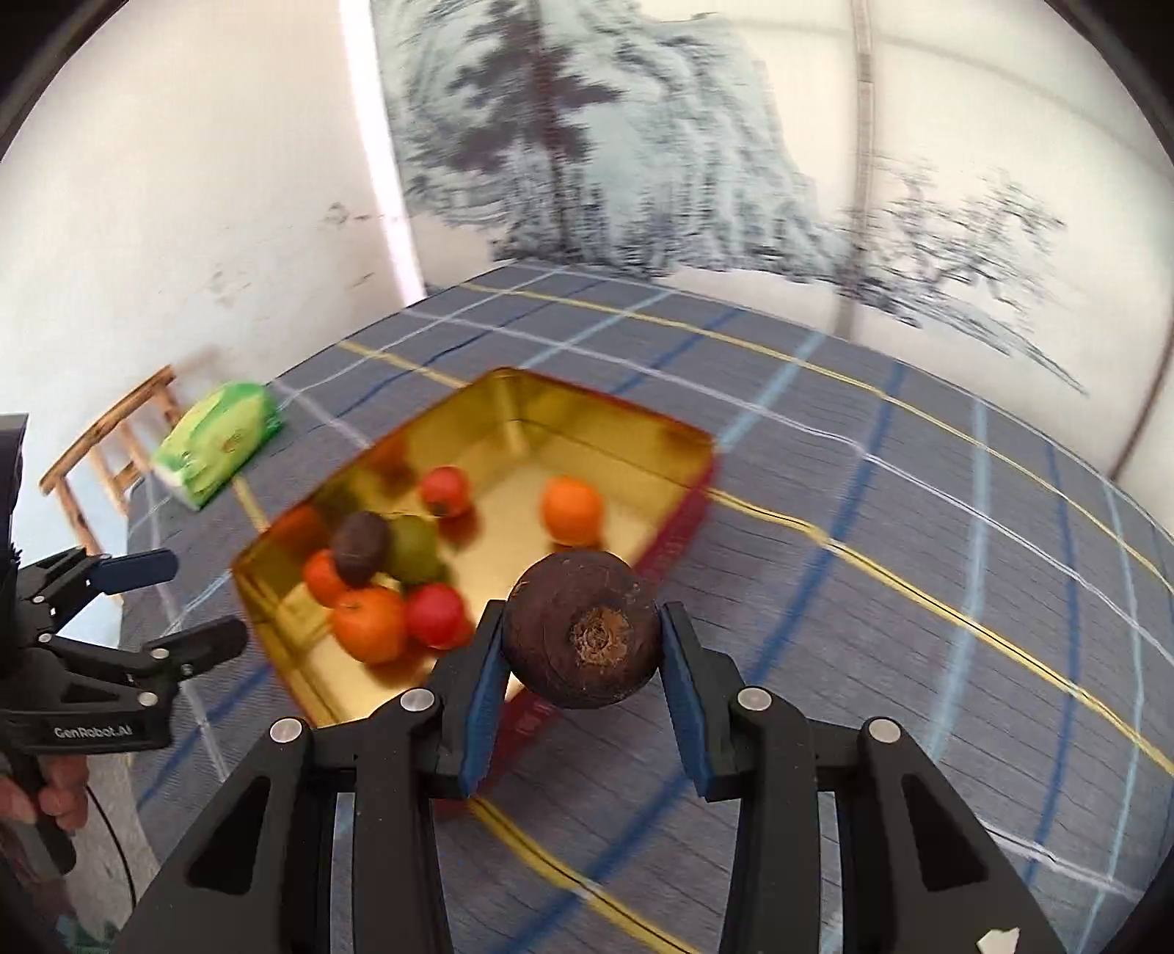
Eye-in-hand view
Question: The rough round brown fruit seen at <580, 641> doesn't move. Which direction in the frame, up or down, does the green tissue pack have to travel to reach it?
Answer: Down

Question: Find the green tissue pack in the image. Is the rough round brown fruit seen at <580, 641> to the right or left of it?
Answer: Right

Question: Destination is the rough round brown fruit seen at <580, 641>. Moving the green tissue pack there: closer to the camera or farther from the camera?
Answer: Closer

Question: Does the rough round brown fruit seen at <580, 641> measure narrower than 2 centimetres? Answer yes or no.
Answer: No

